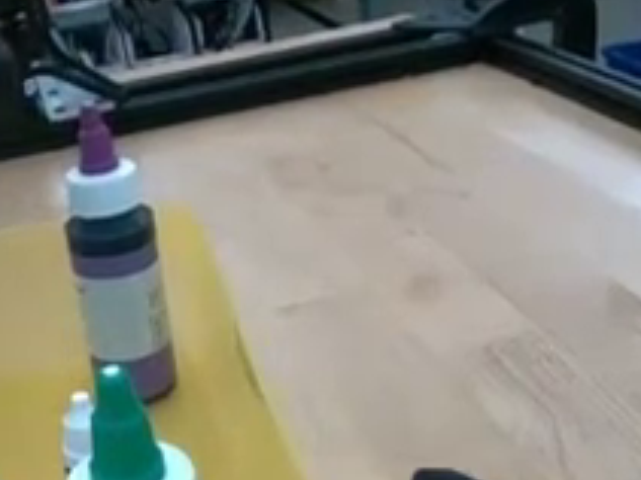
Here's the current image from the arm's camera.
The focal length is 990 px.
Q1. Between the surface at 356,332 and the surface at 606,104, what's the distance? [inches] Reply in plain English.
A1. The segment joining the surface at 356,332 and the surface at 606,104 has a length of 11.4 in.

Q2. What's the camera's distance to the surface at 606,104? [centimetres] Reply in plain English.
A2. The surface at 606,104 appears at a camera distance of 65.3 cm.

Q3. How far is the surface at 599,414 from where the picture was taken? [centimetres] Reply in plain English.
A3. The surface at 599,414 lies at roughly 37.3 cm from the camera.

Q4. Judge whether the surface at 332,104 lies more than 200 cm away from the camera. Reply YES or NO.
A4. NO

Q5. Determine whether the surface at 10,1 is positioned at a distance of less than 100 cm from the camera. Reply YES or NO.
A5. YES

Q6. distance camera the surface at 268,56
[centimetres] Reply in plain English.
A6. Measured from the camera, the surface at 268,56 is 78.7 cm away.

